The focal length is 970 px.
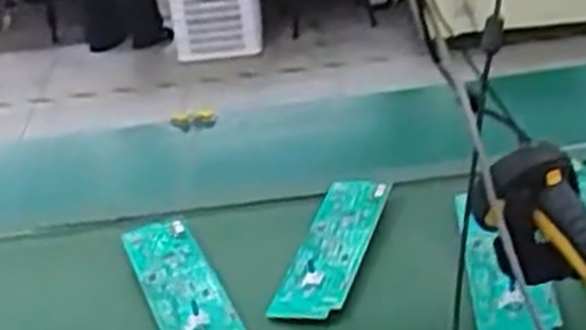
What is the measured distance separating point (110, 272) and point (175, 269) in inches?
3.59

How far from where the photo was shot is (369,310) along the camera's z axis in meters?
1.071

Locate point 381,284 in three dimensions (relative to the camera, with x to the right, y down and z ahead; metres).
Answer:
(0.101, 0.136, 1.112)

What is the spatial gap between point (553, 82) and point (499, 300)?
62.8 centimetres

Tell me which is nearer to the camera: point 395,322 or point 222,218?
point 395,322

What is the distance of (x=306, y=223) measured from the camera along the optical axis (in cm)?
120.5

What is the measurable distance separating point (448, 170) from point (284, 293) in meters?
0.349

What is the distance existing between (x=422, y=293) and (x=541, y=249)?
10.91 inches

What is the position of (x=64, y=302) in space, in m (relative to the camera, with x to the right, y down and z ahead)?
(-0.278, 0.168, 1.167)

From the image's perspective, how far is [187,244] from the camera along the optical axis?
3.880 feet

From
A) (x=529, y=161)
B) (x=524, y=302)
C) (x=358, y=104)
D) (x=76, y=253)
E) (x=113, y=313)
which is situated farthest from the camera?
(x=358, y=104)

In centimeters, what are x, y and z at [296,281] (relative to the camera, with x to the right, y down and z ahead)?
(0.4, 13.3, 110.5)

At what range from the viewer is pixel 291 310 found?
42.04 inches

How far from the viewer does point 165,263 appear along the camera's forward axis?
1166 mm

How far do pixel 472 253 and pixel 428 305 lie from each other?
10.3 centimetres

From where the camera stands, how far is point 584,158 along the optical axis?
130.6 centimetres

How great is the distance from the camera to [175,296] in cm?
110.3

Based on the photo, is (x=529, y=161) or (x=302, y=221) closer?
(x=529, y=161)

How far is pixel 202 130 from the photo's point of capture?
5.447 feet

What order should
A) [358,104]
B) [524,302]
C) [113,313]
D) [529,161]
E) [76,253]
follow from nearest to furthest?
[529,161]
[524,302]
[113,313]
[76,253]
[358,104]

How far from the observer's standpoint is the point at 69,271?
48.08 inches

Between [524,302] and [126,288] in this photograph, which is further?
[126,288]

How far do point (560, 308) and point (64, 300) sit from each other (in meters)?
0.579
